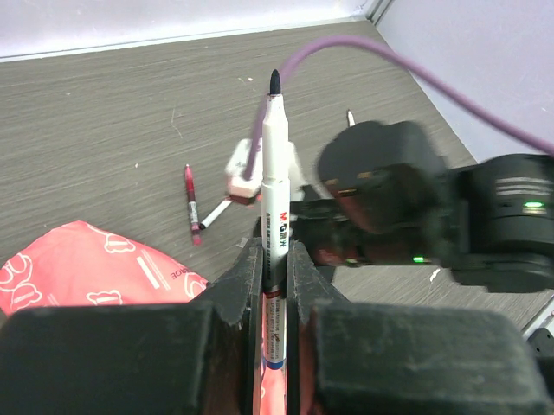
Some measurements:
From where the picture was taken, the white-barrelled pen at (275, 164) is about 11.0 centimetres away.
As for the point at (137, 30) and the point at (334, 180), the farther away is the point at (137, 30).
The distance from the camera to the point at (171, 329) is 3.7 centimetres.
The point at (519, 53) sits 63.0 centimetres from the camera.
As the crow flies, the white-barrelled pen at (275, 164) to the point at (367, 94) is 64.6 centimetres.
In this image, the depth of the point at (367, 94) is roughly 68.9 centimetres.
